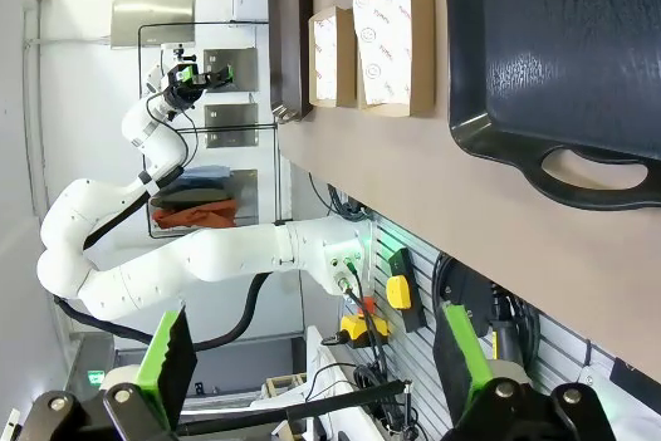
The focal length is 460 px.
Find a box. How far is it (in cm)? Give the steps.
Location: (342, 86)
Edge pixels: (333, 8), (333, 106)
Size in pixels = 106 − 8 = 98 px
True size ≈ 14.4 cm
Distance = focal length × true size ÷ size in pixels = 460 × 14.4 ÷ 98 = 67.6 cm
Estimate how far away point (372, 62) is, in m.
0.52
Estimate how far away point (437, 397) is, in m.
0.71
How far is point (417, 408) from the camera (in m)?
0.78
